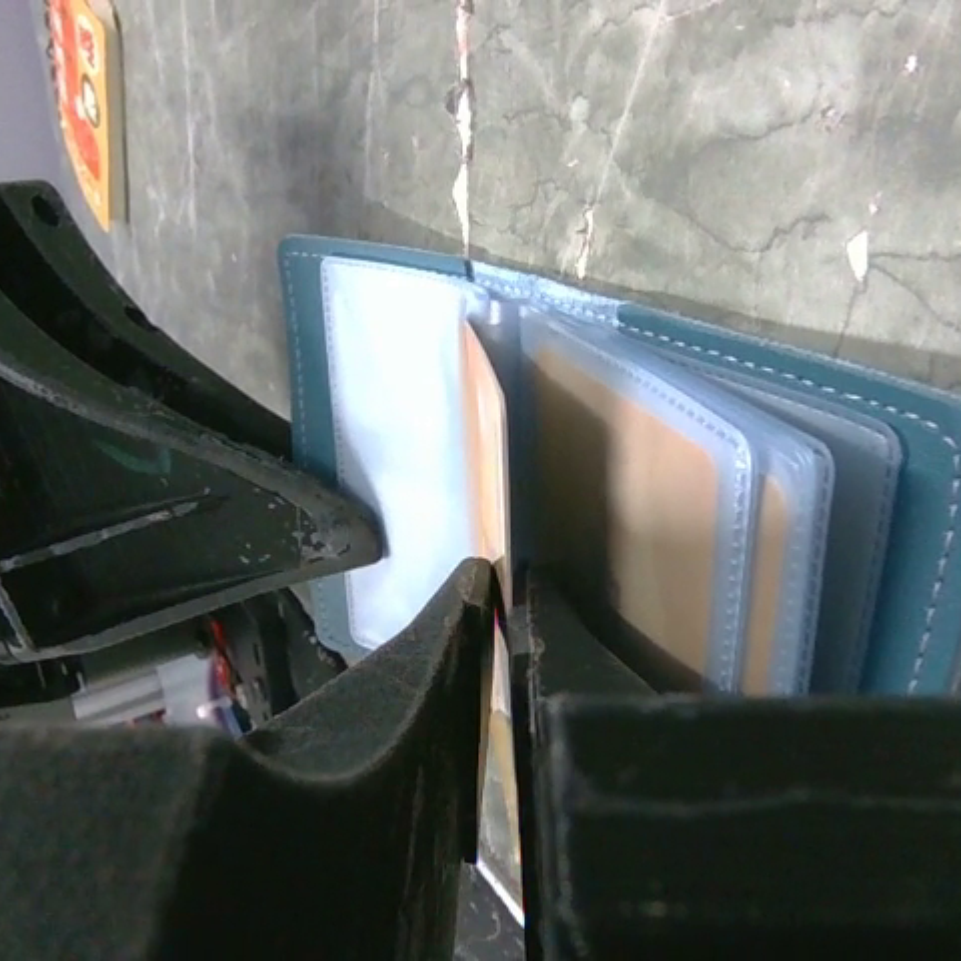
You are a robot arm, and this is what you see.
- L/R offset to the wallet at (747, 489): Right 2.8 cm
